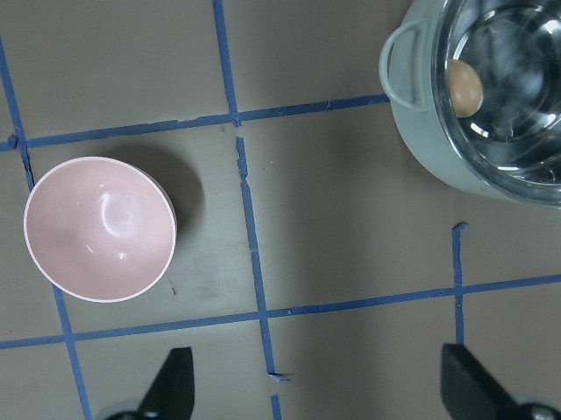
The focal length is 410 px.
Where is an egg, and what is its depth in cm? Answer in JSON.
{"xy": [465, 82], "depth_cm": 37.1}
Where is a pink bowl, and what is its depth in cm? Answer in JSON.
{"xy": [100, 227], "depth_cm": 45.7}
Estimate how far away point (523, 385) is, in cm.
51.8
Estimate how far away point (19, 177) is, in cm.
46.0
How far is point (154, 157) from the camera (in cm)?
45.8
